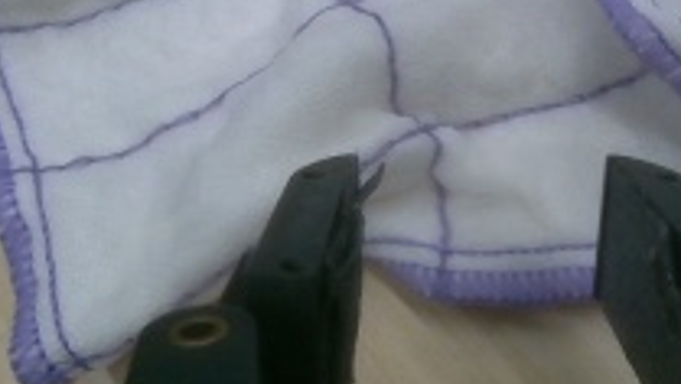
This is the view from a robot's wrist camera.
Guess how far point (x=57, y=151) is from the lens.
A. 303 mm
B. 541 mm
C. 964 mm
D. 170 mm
D
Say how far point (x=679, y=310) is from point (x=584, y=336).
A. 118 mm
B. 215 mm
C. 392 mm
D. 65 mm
D
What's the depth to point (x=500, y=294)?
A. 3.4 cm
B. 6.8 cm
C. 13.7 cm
C
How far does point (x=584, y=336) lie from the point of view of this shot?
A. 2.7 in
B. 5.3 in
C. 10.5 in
B
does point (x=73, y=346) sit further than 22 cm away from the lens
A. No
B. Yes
A
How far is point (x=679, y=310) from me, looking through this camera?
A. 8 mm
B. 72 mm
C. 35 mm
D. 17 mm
B
